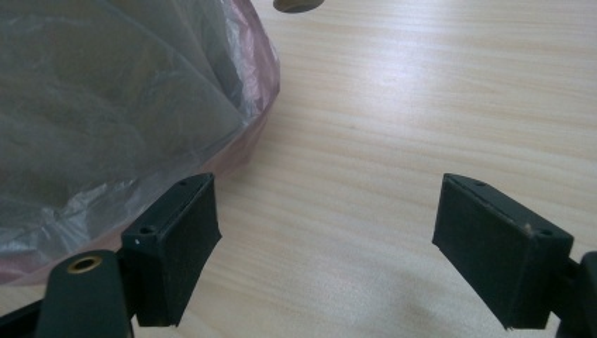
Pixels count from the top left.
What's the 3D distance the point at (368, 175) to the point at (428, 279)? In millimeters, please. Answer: 59 mm
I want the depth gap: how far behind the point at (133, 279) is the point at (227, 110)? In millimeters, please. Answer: 68 mm
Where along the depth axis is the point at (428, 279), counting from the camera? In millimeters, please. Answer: 132 mm
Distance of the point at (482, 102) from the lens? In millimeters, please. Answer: 185 mm
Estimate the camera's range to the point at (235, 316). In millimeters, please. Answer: 133 mm
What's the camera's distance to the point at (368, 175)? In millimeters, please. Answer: 166 mm
